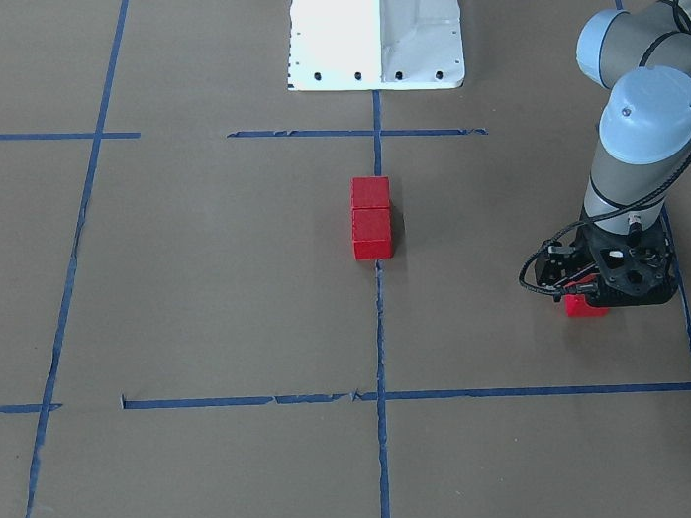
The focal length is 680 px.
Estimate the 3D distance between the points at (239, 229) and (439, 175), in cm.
28.7
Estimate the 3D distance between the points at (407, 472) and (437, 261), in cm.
28.2
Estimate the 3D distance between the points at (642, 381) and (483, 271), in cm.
24.7
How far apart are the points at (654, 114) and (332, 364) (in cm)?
48.0
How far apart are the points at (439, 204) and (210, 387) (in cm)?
39.0
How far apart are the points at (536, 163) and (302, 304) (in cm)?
39.1
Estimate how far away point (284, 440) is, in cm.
80.8
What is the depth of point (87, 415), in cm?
81.0
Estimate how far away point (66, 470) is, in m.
0.783
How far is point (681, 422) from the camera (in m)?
0.841
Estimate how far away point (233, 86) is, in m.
1.017
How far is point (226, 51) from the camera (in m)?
1.047
